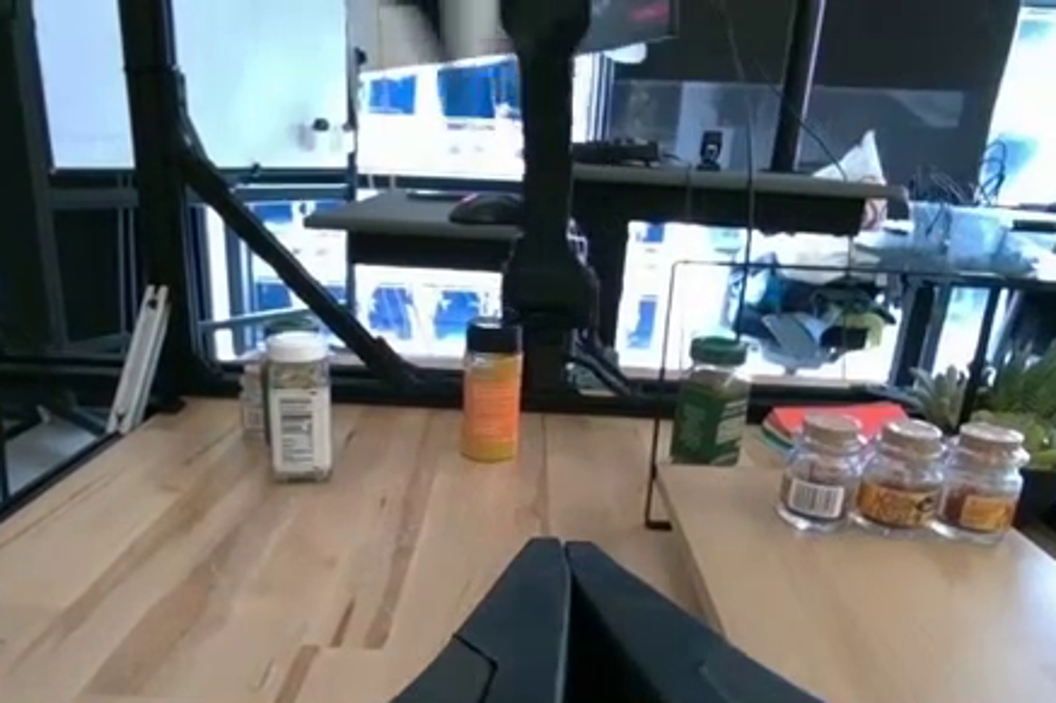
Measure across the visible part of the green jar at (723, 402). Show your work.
True size ≈ 5.2 cm
Endpoints: (680, 395), (747, 407)
Size in the image = √((747 − 680)² + (407 − 395)²) = 68 px
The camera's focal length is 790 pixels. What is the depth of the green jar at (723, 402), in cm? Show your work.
Distance from the camera = focal length × true size / size in the image = 790 × 5.2 / 68 = 60.4 cm
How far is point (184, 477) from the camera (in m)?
0.593
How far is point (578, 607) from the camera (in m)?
0.085
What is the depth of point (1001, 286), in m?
2.163
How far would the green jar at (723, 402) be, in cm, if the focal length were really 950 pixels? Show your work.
Distance from the camera = focal length × true size / size in the image = 950 × 5.2 / 68 = 72.6 cm
